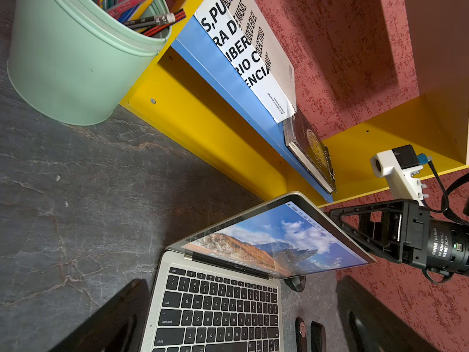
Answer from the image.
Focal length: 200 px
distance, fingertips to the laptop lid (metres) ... 0.171
